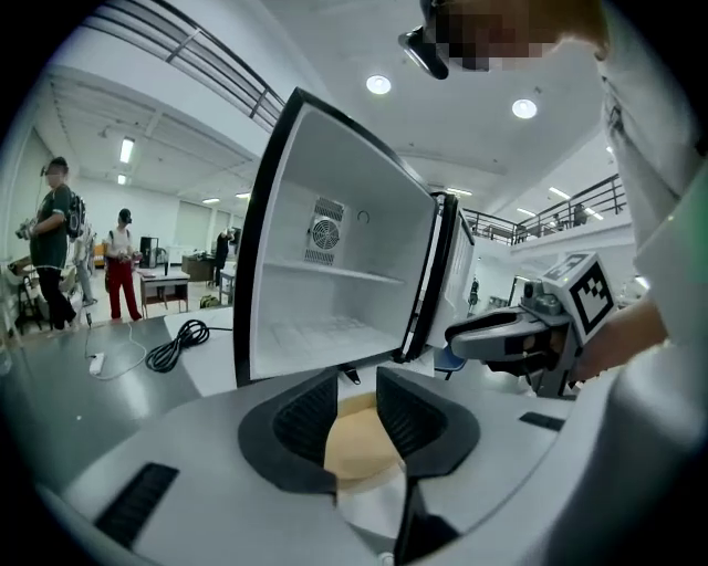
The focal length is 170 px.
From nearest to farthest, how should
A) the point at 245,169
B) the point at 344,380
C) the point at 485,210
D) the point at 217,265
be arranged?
the point at 344,380, the point at 245,169, the point at 217,265, the point at 485,210

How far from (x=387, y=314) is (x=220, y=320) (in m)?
0.515

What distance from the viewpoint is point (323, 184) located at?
16.20 inches

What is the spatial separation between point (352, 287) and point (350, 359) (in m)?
0.271

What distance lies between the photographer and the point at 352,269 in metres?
0.540

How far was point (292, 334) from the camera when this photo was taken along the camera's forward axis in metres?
0.368

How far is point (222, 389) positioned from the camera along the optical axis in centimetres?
21.1

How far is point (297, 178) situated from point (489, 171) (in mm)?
6646

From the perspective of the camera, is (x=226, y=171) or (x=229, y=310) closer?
(x=229, y=310)

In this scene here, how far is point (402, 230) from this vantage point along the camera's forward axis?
18.55 inches

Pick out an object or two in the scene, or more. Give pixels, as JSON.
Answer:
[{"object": "container", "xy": [360, 442]}, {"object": "coiled black cable", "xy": [178, 343]}]

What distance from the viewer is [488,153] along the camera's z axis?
3232 mm

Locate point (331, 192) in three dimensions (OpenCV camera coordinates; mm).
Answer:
(-72, -261, 434)

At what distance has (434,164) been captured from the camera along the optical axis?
460.2 cm

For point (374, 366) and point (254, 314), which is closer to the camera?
point (254, 314)

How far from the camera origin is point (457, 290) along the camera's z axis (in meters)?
0.578

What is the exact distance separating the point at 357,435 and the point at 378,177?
1.624ft

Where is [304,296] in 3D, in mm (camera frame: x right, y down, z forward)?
(-146, 34, 458)
